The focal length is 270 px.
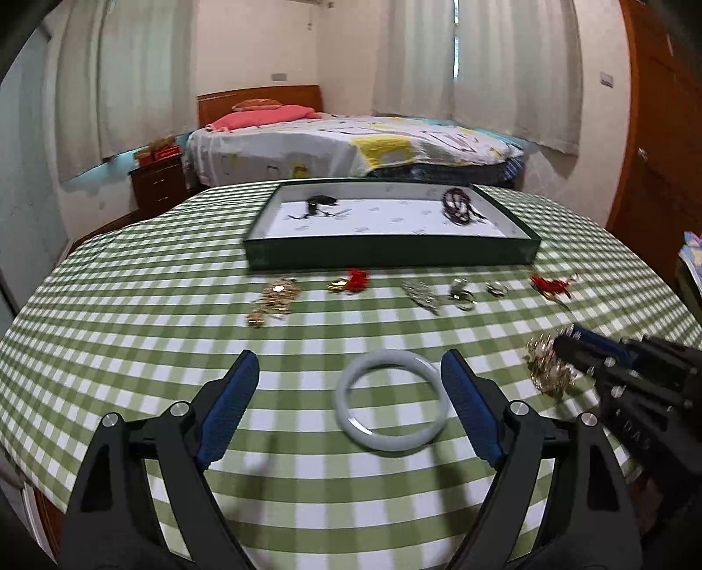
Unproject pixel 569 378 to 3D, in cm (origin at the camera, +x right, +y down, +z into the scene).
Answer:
(15.7, 6.9, 13.8)

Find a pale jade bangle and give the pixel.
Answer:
(391, 401)

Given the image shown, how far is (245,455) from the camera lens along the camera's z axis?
118 mm

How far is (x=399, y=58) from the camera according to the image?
1589mm

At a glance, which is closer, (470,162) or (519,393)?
(519,393)

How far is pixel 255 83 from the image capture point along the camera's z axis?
2010 mm

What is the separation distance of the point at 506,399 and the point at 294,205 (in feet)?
1.302

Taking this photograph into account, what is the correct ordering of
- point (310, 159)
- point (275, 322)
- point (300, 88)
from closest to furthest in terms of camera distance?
point (275, 322) < point (310, 159) < point (300, 88)

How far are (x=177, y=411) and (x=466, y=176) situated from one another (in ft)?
3.900

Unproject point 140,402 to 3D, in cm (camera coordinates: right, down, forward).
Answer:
(-14.8, 8.4, 13.3)

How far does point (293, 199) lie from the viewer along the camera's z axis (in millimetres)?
421

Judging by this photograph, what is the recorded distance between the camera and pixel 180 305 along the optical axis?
0.219 metres

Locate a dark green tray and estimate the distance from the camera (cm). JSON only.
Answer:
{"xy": [385, 254], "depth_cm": 25.7}

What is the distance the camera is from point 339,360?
177 millimetres

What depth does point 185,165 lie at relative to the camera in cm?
188.5

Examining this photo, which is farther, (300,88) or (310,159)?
(300,88)

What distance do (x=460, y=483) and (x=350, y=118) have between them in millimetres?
2410

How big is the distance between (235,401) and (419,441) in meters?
0.095

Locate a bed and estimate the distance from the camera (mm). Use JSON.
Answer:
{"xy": [351, 144], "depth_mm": 605}

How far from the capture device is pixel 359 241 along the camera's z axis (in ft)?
0.810
